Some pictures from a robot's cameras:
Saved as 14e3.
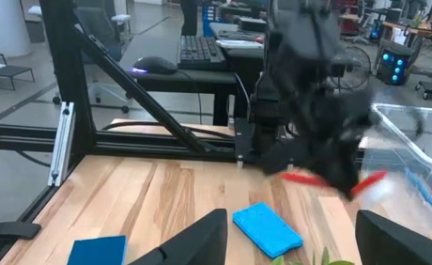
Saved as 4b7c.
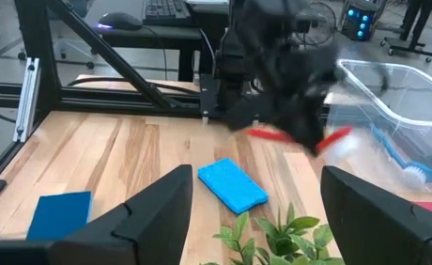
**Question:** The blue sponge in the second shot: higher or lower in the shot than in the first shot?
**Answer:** higher

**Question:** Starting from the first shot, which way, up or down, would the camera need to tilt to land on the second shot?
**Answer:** down

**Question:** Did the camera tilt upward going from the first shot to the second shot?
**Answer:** no

